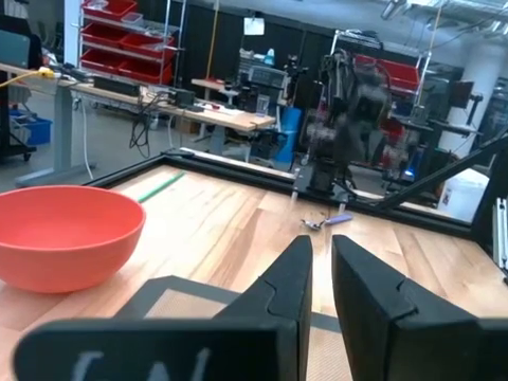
From the wrist camera view, how far is the red bowl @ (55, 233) from the fingertips?

Approximately 40.3 cm

